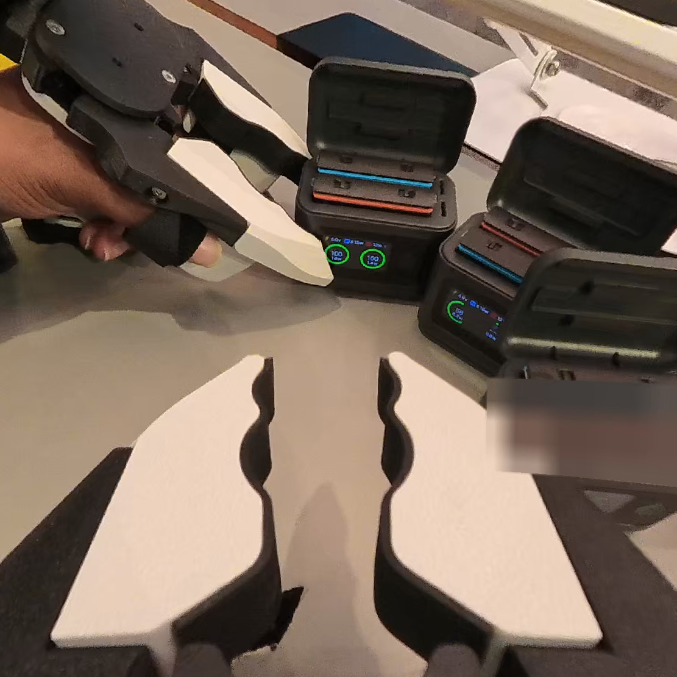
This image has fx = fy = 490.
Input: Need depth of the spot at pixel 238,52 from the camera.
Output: Approx. 43.9cm.
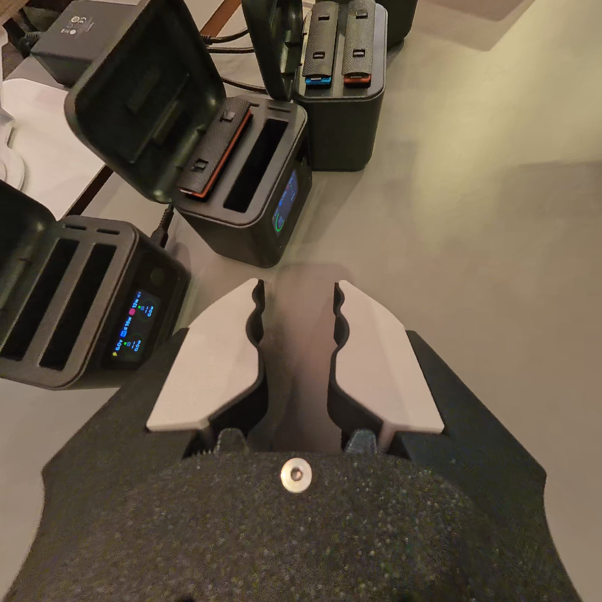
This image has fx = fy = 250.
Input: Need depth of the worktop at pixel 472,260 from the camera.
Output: Approx. 14.7cm.
